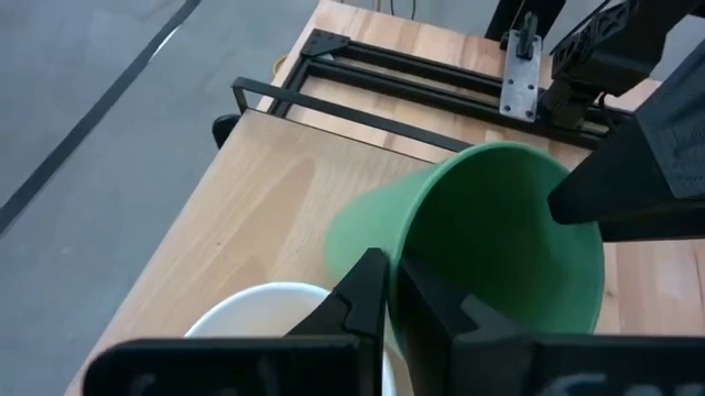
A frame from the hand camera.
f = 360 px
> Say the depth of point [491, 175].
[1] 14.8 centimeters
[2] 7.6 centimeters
1
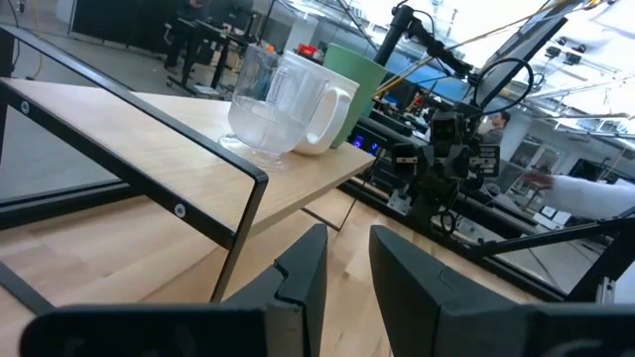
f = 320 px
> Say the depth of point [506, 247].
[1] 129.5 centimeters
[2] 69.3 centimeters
2
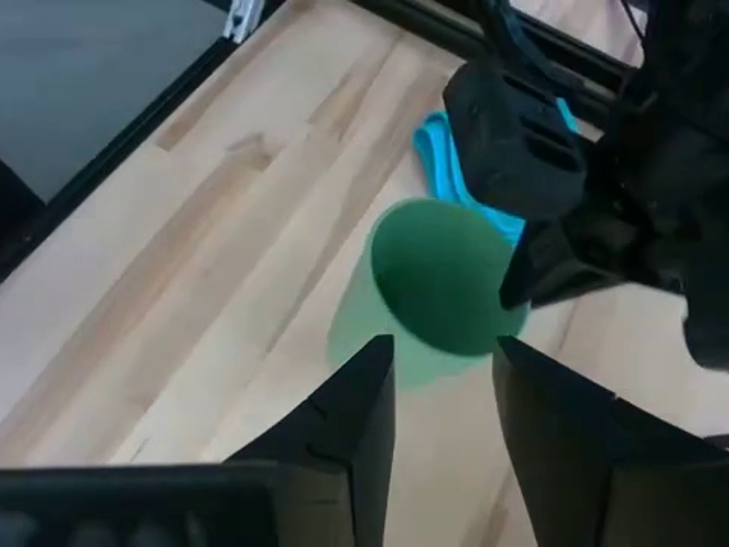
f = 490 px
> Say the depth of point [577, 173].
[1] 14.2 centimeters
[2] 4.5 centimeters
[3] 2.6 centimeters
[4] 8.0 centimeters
1
